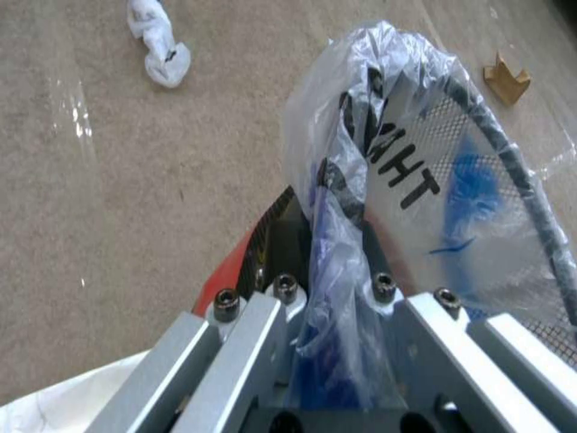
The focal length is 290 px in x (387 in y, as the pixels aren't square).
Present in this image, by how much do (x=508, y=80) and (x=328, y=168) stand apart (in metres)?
1.236

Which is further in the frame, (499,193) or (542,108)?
(542,108)

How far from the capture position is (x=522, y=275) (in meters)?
0.190

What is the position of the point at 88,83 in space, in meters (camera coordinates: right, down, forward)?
(-0.311, -0.153, 0.449)

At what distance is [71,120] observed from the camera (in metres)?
0.421

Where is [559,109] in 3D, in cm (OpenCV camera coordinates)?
(118.9, -34.8, 129.1)

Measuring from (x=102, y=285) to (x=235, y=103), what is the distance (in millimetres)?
321

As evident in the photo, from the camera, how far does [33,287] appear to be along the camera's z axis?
340 mm

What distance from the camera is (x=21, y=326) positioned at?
1.064ft

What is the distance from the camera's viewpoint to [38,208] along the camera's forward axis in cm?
36.8

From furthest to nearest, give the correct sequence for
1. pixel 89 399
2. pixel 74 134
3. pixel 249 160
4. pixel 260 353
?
pixel 249 160, pixel 74 134, pixel 89 399, pixel 260 353

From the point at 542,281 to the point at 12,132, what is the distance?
0.575 meters

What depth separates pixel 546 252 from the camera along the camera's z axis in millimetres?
181

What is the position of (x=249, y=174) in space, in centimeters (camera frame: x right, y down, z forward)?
(-7.1, -5.4, 51.6)

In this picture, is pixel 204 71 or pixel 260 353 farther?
pixel 204 71

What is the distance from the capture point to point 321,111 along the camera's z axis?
12.6 centimetres

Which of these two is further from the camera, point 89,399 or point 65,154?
point 65,154

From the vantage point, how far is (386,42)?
13.9cm

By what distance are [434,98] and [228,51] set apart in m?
0.511

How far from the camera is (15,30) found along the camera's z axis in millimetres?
432

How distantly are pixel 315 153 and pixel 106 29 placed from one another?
53.8cm

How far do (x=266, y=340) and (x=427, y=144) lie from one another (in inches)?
6.25

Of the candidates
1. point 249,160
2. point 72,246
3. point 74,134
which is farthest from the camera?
point 249,160
